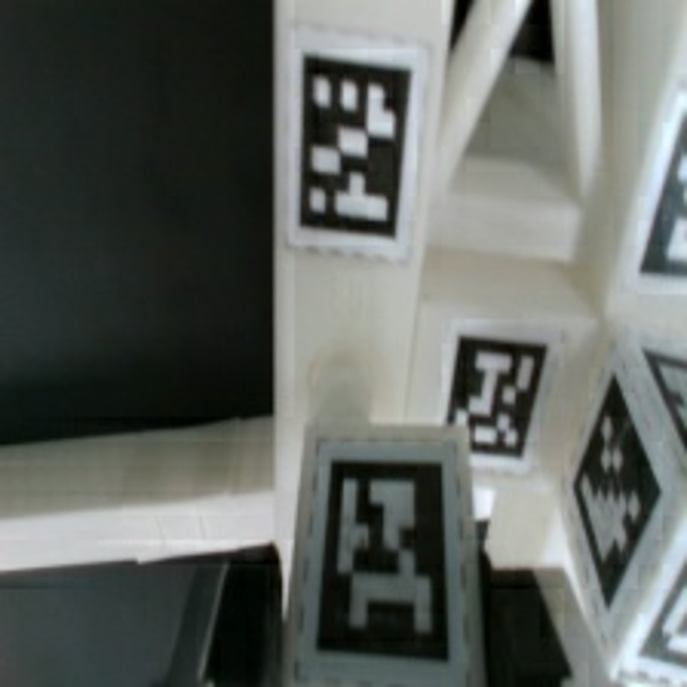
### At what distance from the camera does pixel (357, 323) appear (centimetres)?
The depth is 10.8 centimetres.

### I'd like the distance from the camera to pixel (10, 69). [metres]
Approximately 0.190 metres.

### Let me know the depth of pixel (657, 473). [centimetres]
8.6 centimetres.

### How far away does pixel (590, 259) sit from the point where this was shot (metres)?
The depth is 0.107 metres.

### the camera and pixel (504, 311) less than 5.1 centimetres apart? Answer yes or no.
no

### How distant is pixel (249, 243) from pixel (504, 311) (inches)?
5.3 inches

